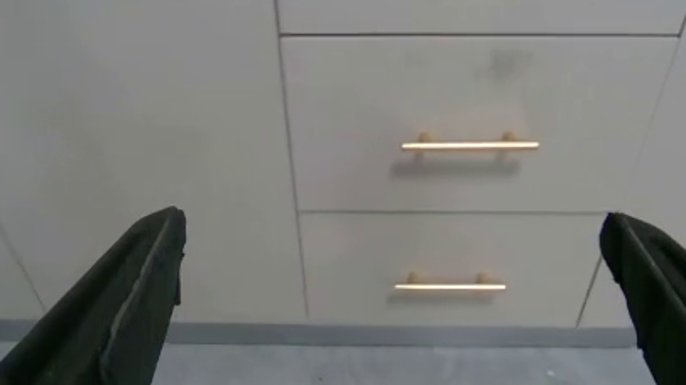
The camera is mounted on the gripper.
**Question:** After spinning the image half a turn, is the drawer at pixel (563,90) on the right-hand side?
**Answer:** No

**Question:** Panning which way, left or right, would be sensible if you want the drawer at pixel (563,90) centred in the shot?
**Answer:** Right

